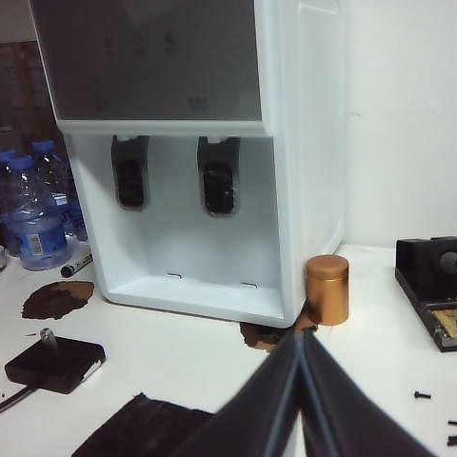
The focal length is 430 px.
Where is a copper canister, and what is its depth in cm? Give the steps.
Location: (326, 288)
Edges: (327, 254), (327, 325)
Size in pixels = 325 - 254 = 71 px
Real size ≈ 7.6 cm
Depth = focal length · real size / size in pixels = 430 · 7.6 / 71 = 46.0 cm
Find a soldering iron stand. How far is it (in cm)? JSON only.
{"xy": [451, 296], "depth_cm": 47.8}
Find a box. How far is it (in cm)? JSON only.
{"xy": [56, 363], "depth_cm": 39.6}
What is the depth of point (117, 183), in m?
0.450
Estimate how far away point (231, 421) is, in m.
0.063
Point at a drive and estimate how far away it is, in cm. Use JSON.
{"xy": [45, 336], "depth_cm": 40.6}
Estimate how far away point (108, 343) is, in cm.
45.4
